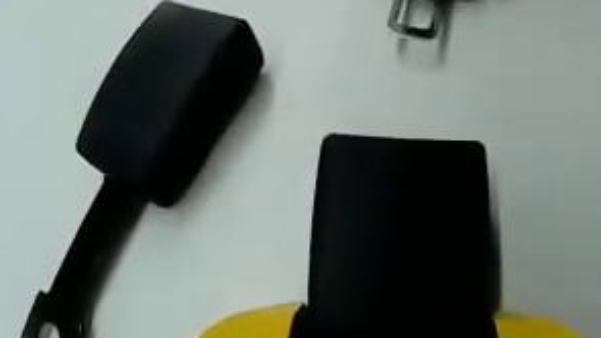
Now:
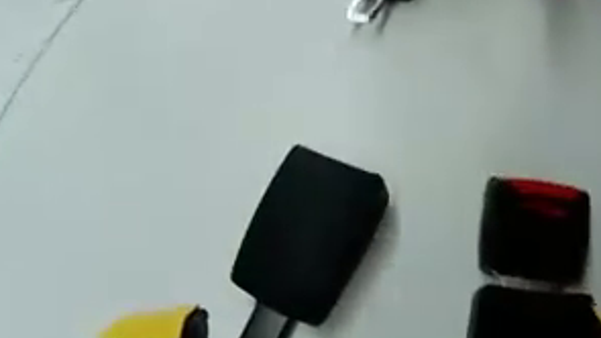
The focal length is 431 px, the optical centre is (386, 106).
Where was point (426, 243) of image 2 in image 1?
[309, 113]
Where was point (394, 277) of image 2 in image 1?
[266, 153]
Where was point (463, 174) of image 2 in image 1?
[361, 39]
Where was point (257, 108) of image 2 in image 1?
out of view
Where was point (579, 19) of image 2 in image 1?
out of view
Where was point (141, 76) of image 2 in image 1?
out of view
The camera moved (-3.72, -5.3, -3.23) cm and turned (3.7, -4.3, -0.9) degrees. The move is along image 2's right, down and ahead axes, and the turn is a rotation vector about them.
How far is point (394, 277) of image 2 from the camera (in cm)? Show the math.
Same point in image 1: (266, 153)
Lens distortion: too large to triangulate
Depth ≈ 19.1 cm
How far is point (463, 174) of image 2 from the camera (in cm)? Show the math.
Same point in image 1: (361, 39)
Lens distortion: small
Without the rotation = (361, 39) rotated by (-3.7, 4.3, 0.9) degrees = (394, 67)
Parallax in y = 67 - 174 = -107 px
Pixels from centre = 67 - 106 = -39 px
Depth = (focal length * move down - pixels from centre * move ahead) / parallax = (431 * (-5.3) - (-39) * (-3.23)) / (-107) = (-2284.3 - 125.97) / (-107) = -2410.27 / (-107) = 22.5 cm
